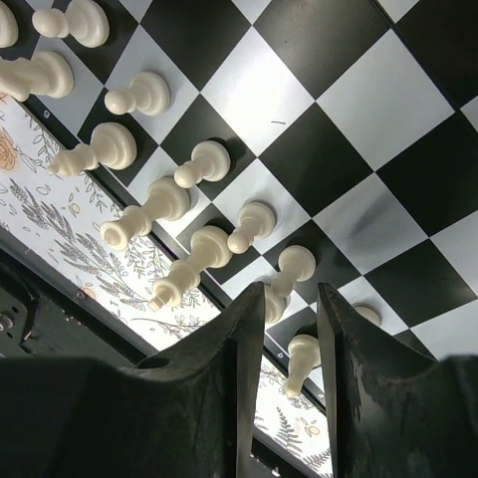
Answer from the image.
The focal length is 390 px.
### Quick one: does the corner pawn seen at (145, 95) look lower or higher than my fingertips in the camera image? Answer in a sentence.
In the camera image, the corner pawn seen at (145, 95) appears higher than the fingertips.

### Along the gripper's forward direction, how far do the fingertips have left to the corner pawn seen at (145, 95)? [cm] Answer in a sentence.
Along the gripper's pointing direction, the corner pawn seen at (145, 95) lies ahead of the fingertips by 5.2 centimeters.

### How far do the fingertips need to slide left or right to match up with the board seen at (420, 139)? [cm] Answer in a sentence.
With respect to the gripper tips, the lateral displacement of the board seen at (420, 139) is 4.3 centimeters to the right.

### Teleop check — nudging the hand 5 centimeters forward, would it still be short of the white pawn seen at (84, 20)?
yes

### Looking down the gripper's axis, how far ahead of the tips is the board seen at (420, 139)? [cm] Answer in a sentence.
The remaining forward travel before the fingers are even with the board seen at (420, 139) is 2.5 centimeters.

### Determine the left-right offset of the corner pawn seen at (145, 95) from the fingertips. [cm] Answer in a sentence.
The side offset from the fingertips to the corner pawn seen at (145, 95) works out to 5.2 centimeters to the left.

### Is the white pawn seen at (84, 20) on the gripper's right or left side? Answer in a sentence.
The side of the gripper that the white pawn seen at (84, 20) is on is the left.

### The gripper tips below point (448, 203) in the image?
Yes.

